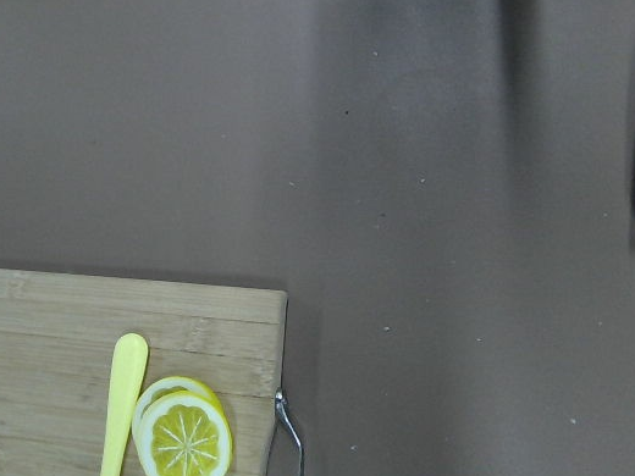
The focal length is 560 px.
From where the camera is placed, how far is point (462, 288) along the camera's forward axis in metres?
0.35

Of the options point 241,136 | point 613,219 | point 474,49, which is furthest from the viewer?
point 241,136

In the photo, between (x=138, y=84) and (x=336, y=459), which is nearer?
(x=336, y=459)

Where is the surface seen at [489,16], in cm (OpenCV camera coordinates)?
(11.1, -14.4, 36.0)

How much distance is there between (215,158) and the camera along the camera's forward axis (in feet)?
1.27

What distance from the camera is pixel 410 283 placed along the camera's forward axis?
1.162ft

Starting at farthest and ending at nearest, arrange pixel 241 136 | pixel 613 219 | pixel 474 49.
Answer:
pixel 241 136 → pixel 474 49 → pixel 613 219

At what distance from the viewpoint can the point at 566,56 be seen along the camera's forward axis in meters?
0.35

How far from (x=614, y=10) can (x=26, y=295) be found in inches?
16.78

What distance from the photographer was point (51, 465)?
1.208 ft

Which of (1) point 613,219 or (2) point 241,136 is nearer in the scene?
(1) point 613,219

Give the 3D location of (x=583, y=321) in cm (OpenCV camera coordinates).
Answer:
(15.6, 4.9, 33.3)

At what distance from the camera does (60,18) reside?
423mm

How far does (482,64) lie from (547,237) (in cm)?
11.7

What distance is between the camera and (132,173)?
0.40 m

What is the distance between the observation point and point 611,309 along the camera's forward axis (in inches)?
13.01

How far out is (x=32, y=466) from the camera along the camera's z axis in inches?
14.60

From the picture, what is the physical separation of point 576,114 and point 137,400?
12.84 inches

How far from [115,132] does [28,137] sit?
71mm

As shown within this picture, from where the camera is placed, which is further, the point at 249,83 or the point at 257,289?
the point at 249,83

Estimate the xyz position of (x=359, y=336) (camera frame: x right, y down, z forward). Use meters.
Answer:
(0.026, 0.062, 0.357)

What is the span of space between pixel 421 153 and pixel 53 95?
0.901 ft

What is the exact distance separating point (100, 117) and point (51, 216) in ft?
0.26
